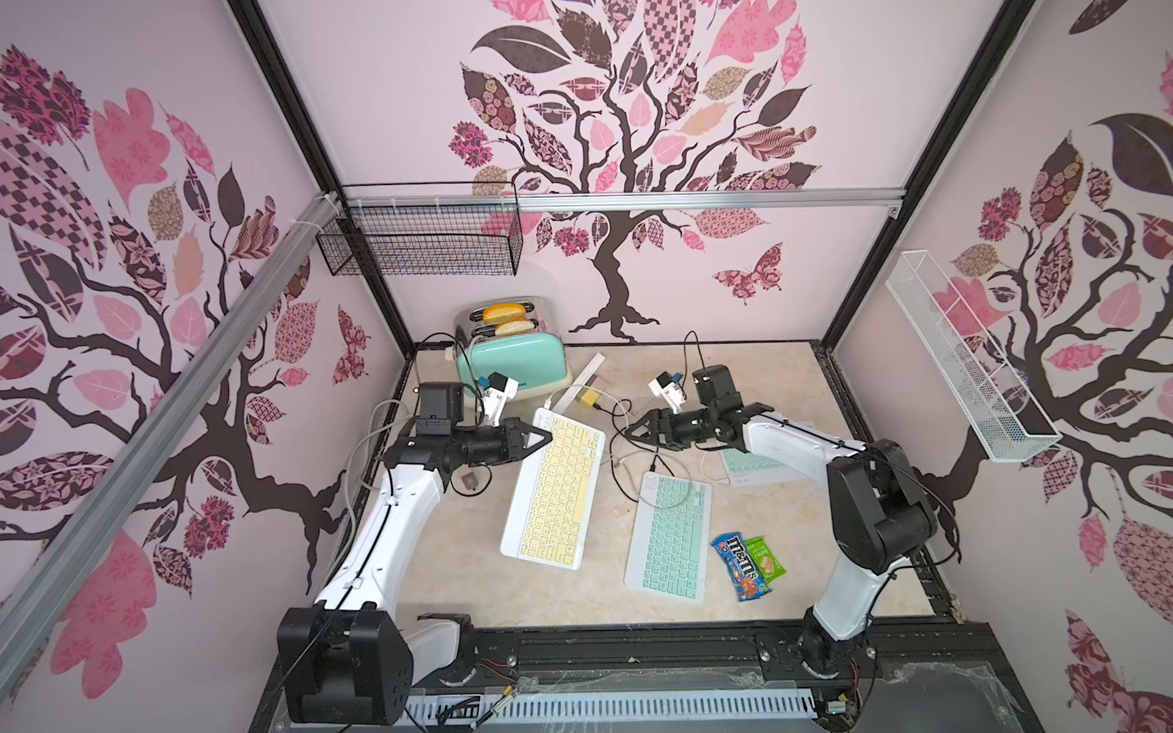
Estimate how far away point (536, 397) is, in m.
1.114
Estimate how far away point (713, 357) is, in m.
1.213
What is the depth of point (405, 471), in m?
0.541
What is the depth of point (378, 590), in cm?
42.1
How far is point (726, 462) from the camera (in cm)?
99.9
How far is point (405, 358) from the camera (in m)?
1.266
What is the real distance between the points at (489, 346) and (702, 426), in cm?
49.4
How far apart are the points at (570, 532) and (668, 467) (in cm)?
32.0
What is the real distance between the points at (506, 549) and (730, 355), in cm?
80.9
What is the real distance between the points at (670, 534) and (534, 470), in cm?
33.2
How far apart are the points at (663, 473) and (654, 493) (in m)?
0.054
